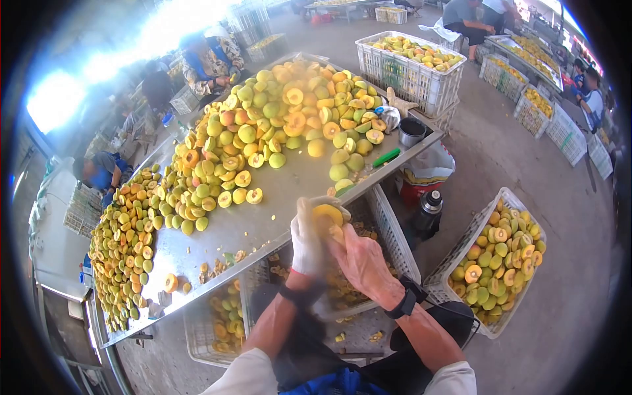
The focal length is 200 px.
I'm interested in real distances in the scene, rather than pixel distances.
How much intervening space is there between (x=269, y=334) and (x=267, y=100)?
74.6cm

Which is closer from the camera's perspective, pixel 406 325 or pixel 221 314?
pixel 406 325

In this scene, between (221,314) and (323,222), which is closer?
(323,222)

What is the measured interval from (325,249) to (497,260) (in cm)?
65.8

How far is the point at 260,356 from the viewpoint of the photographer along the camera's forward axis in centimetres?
30.3

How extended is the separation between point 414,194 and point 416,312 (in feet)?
2.259

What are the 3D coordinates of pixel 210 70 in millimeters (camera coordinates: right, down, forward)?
(-828, -954, 1104)

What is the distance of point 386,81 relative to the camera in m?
0.937

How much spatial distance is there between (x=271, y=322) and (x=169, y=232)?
691 mm

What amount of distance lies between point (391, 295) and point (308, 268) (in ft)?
0.488

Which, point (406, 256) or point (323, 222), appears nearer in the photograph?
point (323, 222)

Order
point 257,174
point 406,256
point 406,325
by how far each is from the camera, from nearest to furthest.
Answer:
point 406,325 → point 406,256 → point 257,174

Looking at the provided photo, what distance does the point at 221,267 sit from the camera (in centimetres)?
57.1

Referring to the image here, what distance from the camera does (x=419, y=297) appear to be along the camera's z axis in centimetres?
30.8

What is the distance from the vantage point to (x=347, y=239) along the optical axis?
0.330m

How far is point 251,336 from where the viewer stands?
1.085 feet

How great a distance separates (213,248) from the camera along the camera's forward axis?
614mm

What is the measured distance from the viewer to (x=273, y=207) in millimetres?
642

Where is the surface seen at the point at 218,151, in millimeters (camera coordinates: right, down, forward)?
(-423, -194, 732)

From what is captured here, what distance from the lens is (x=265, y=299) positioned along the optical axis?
16.09 inches

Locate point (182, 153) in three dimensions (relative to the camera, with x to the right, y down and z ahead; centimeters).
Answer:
(-68.3, -22.3, 79.7)

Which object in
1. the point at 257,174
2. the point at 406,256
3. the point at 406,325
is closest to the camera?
the point at 406,325

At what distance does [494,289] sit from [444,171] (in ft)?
1.743
